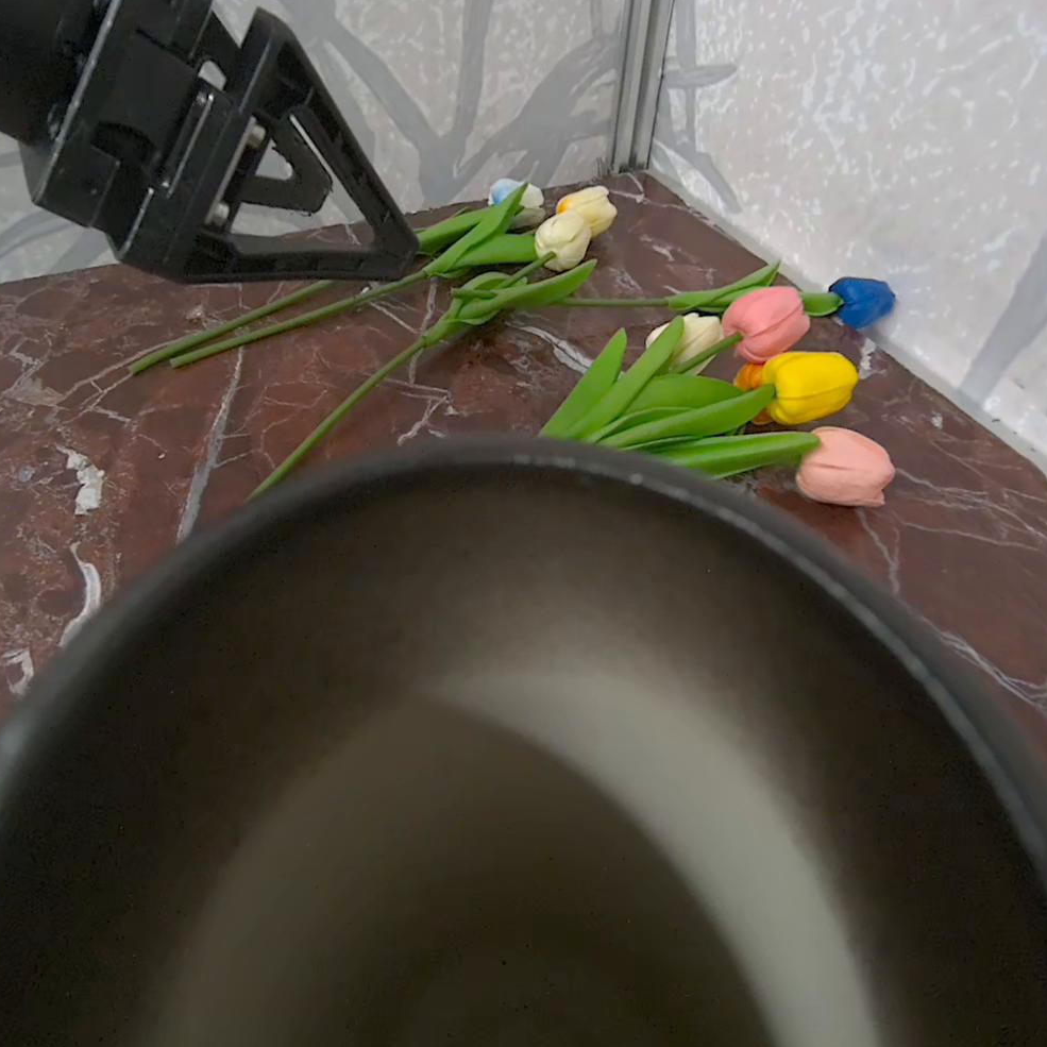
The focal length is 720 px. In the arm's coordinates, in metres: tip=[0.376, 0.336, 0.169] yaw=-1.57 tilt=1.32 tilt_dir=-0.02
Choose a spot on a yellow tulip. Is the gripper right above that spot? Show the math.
Yellow tulip: at (812, 381)
Going straight down, the gripper lands: below the picture
Gap right in the picture ≈ 0.161 m
Gap up in the picture ≈ 0.253 m
Picture right, in the arm's axes = (cos(yaw), sin(yaw)) = (cos(-1.57), sin(-1.57)) = (0.001, -1.000)
Picture up, in the arm's axes = (-sin(yaw), cos(yaw)) = (1.000, 0.001)
Move = gap right · picture right + gap up · picture up = 0.161 · (0.001, -1.000) + 0.253 · (1.000, 0.001) = (0.253, -0.161) m
Goal = tip + move = (0.376, 0.336) + (0.253, -0.161) = (0.629, 0.175) m
Length of the move = √(0.253² + (-0.161)²) = 0.300 m
Lined up (within 0.02 m)? 0.300 ≥ 0.02, so no
